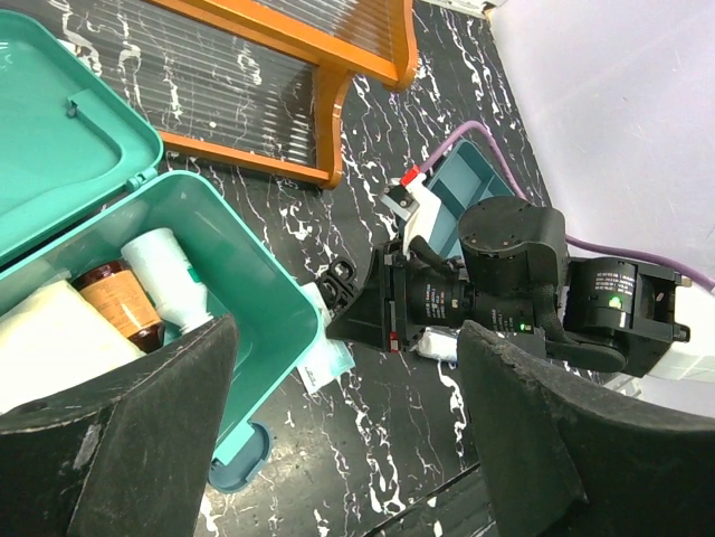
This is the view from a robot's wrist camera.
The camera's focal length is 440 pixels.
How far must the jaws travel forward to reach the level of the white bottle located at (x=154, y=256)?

15.1 centimetres

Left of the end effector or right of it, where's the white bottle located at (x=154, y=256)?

Left

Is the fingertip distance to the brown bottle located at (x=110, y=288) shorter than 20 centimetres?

No

